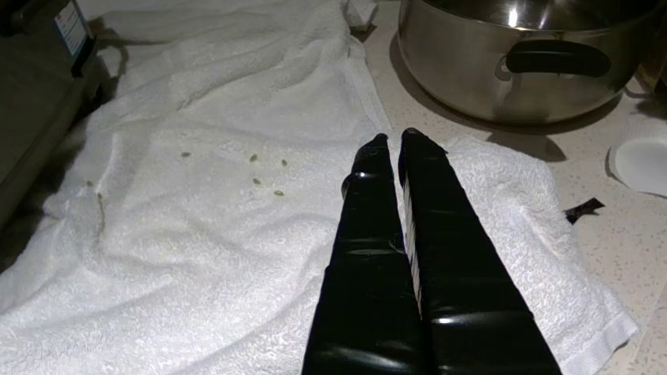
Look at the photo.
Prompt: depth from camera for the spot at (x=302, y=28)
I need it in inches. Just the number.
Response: 22.7

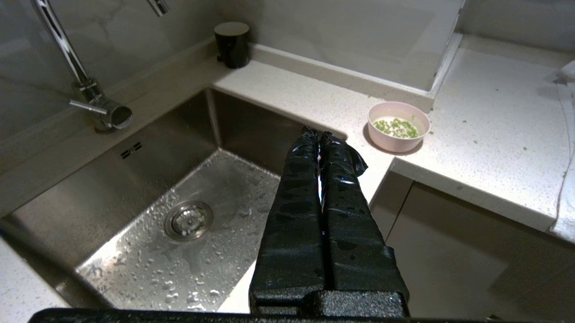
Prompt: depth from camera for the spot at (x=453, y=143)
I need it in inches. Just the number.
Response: 23.2

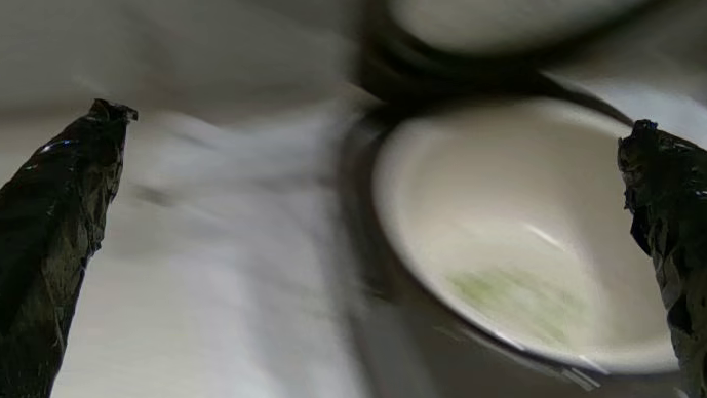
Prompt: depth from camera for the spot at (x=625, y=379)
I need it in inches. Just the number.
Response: 14.6

